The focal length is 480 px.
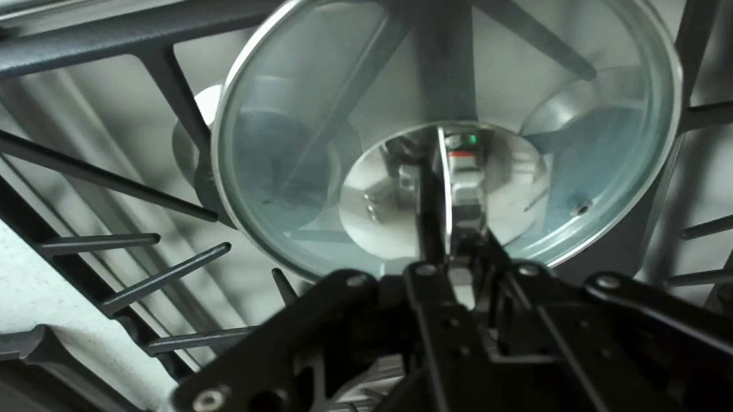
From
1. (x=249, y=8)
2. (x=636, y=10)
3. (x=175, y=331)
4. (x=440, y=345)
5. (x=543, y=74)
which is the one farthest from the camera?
(x=175, y=331)

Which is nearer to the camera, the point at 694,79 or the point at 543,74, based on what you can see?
the point at 543,74

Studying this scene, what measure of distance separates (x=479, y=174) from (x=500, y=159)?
0.83 inches

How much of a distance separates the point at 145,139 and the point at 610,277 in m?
0.30

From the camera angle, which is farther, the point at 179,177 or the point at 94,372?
the point at 94,372

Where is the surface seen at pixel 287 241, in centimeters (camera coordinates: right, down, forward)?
(-3.5, 1.6, 21.1)

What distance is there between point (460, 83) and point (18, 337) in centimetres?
47.8

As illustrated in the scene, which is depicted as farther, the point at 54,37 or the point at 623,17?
the point at 54,37

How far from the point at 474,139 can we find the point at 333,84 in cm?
5.3

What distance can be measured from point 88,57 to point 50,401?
459 millimetres

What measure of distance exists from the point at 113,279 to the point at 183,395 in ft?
1.09

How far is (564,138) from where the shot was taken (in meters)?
0.19

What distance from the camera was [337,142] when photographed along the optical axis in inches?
7.19

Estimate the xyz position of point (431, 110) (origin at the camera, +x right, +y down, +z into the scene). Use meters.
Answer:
(0.024, -0.035, 0.173)

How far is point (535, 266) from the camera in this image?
13.0 cm

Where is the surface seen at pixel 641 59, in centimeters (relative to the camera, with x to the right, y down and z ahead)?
(9.2, -4.9, 16.0)

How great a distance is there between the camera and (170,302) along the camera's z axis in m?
0.42

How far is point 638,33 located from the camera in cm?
15.2

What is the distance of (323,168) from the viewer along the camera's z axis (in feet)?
0.63

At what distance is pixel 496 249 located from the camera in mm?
142

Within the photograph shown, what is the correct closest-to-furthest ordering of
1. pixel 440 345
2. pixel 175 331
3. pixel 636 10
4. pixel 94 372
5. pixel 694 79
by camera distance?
pixel 440 345, pixel 636 10, pixel 694 79, pixel 175 331, pixel 94 372

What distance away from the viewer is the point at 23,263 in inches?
15.09

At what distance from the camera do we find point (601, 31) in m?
0.16
